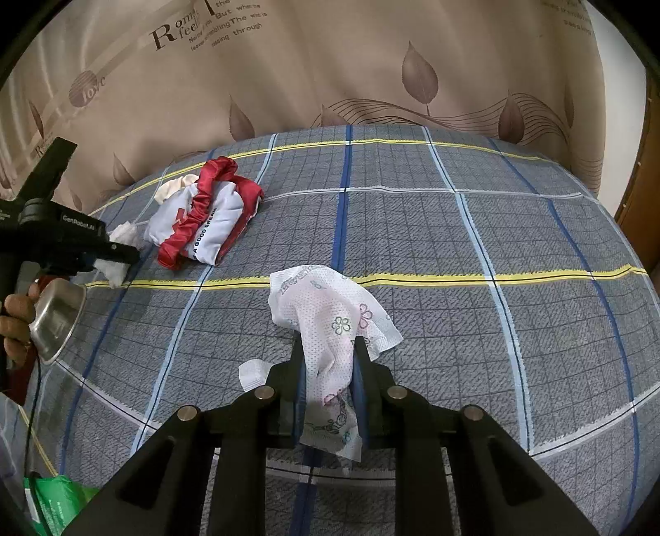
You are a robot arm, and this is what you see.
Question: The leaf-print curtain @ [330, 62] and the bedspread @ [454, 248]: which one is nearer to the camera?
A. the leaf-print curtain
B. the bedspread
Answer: B

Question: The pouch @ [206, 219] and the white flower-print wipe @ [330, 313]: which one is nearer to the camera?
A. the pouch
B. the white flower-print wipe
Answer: B

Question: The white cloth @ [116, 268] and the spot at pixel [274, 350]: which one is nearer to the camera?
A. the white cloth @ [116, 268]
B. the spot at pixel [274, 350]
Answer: B

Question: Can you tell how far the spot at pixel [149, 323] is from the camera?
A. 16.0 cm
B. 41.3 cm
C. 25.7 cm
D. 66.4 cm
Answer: A

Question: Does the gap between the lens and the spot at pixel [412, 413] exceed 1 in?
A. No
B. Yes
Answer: B

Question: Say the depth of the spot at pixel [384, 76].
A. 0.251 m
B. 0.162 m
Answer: A

